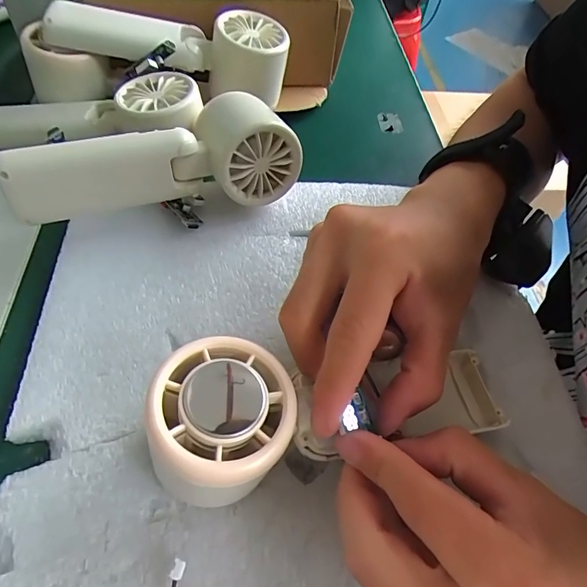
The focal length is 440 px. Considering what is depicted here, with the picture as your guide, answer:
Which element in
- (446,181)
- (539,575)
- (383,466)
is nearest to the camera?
(539,575)

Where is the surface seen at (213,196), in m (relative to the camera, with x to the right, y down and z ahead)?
(-0.052, -0.063, 0.287)

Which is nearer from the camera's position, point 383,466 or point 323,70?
point 383,466

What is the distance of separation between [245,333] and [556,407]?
0.172 m

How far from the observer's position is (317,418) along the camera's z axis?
0.167 m

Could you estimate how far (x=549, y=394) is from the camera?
0.770 ft

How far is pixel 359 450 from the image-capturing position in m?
0.165

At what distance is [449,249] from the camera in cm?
18.6

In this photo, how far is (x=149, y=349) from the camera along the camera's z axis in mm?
230

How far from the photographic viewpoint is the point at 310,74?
385 mm

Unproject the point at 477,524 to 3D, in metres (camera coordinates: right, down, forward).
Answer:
(0.056, 0.070, 0.131)

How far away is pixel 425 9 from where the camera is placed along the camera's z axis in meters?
1.255

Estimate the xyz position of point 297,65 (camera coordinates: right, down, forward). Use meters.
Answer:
(0.003, -0.189, 0.368)

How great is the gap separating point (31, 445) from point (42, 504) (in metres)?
0.034

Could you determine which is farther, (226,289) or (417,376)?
(226,289)

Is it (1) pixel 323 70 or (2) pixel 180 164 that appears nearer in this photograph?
(2) pixel 180 164

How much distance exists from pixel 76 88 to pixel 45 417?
0.246 metres

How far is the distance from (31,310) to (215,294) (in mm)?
105

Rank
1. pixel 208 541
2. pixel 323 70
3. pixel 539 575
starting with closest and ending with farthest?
1. pixel 539 575
2. pixel 208 541
3. pixel 323 70

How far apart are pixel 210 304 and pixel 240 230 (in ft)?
0.195

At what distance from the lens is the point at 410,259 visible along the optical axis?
16.6cm

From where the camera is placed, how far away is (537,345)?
0.812ft

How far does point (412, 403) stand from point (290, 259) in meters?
0.128
